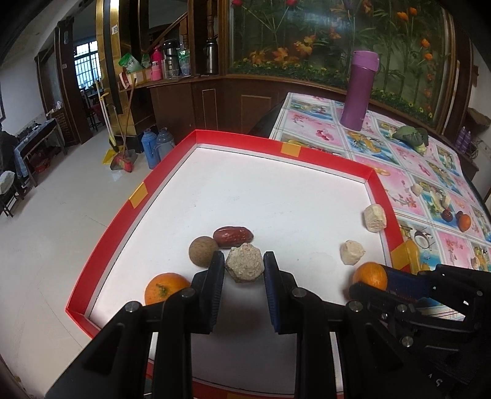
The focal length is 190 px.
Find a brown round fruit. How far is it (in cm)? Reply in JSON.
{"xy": [202, 255], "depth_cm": 12.7}
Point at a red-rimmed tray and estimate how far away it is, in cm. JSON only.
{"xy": [322, 156], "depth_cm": 22.7}
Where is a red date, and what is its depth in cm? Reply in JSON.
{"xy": [233, 236], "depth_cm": 14.3}
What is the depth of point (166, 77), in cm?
120.3
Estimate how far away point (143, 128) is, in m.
1.654
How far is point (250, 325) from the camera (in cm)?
11.1
